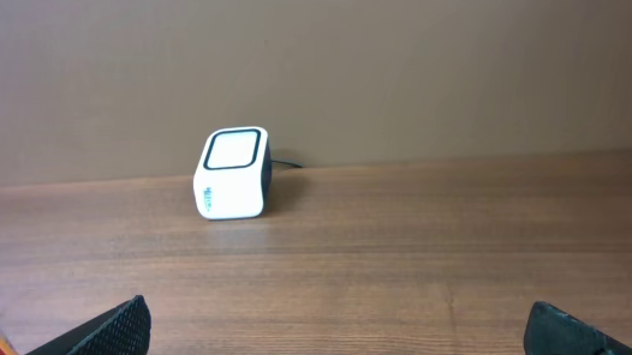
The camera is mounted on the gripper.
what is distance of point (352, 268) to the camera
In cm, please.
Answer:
40.6 centimetres
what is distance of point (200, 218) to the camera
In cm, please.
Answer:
54.3 centimetres
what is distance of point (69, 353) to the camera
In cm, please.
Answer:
7.0 centimetres
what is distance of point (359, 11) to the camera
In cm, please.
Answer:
53.8 centimetres
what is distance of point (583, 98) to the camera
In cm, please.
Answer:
55.1 centimetres
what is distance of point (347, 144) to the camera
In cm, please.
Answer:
62.9 centimetres
